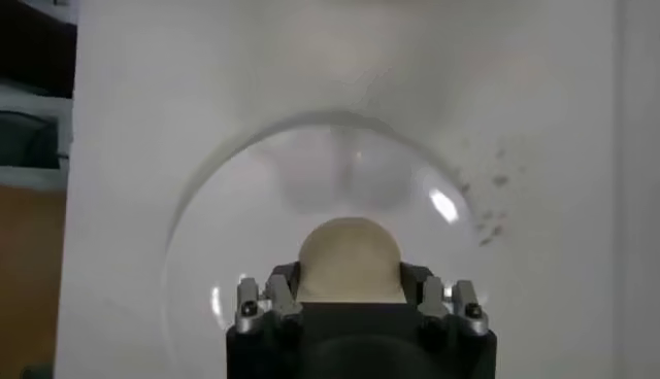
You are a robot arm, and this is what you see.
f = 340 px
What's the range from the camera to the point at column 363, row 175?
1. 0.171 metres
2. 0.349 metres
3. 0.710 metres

2. 0.349 metres

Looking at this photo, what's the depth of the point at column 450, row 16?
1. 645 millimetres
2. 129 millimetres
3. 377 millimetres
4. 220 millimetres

3. 377 millimetres

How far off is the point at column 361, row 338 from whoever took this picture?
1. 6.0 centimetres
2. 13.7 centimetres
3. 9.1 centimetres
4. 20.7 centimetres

2. 13.7 centimetres

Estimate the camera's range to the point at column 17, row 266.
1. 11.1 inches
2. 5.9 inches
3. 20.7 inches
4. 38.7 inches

4. 38.7 inches

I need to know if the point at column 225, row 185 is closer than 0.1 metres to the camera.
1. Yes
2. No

2. No

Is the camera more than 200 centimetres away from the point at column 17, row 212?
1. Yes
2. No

2. No

